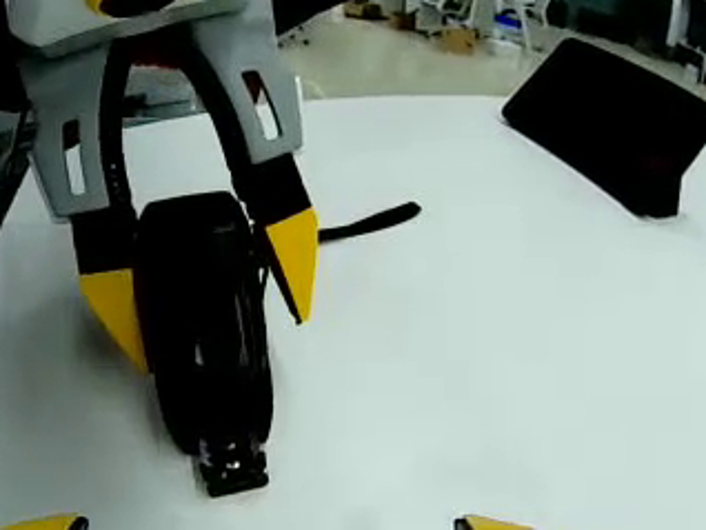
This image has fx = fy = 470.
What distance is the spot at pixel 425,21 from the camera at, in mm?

4005 mm

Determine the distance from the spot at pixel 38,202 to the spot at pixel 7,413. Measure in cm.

22.6 cm

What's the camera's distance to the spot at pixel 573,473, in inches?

7.2 in

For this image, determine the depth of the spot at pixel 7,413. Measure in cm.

17.9 cm

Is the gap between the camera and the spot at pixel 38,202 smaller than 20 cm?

nope

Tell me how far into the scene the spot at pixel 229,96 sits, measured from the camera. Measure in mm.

158 mm

